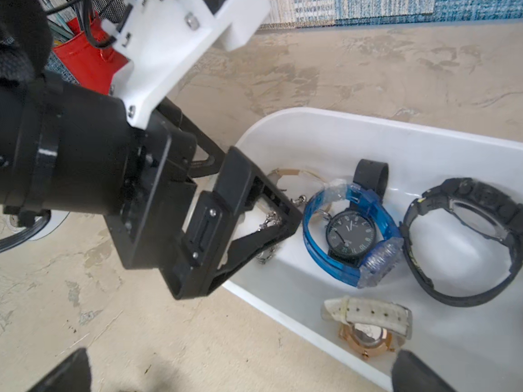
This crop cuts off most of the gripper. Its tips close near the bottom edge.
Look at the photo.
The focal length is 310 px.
Laterally, the blue translucent watch at (361, 276) lies away from the gripper tips by eight centimetres right.
From the viewpoint of this photo, the blue translucent watch at (361, 276) is twenty-two centimetres away.
